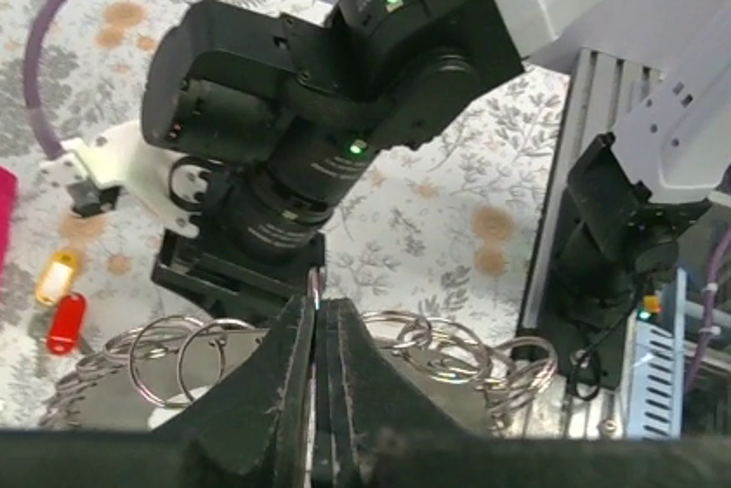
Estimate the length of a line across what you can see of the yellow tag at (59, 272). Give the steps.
Real size ≈ 4.9 cm
Edge pixels: (44, 304), (71, 250)
Apparent size = sqrt((71 - 44)^2 + (304 - 250)^2) = 60 px
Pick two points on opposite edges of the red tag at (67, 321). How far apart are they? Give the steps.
Real size ≈ 4.7 cm
Edge pixels: (56, 355), (77, 294)
Apparent size = sqrt((77 - 56)^2 + (355 - 294)^2) = 65 px
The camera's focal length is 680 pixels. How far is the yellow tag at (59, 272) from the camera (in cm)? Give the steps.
Distance from the camera = focal length * real size / apparent size = 680 * 4.9 / 60 = 55.5 cm
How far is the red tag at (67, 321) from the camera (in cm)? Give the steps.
Distance from the camera = focal length * real size / apparent size = 680 * 4.7 / 65 = 49.2 cm
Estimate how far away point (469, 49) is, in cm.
28.8
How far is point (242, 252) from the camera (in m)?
0.380
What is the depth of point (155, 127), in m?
0.304
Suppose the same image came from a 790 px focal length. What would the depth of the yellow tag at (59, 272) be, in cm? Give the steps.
Distance from the camera = focal length * real size / apparent size = 790 * 4.9 / 60 = 64.5 cm
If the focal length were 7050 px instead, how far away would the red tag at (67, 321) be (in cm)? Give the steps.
Distance from the camera = focal length * real size / apparent size = 7050 * 4.7 / 65 = 509.8 cm
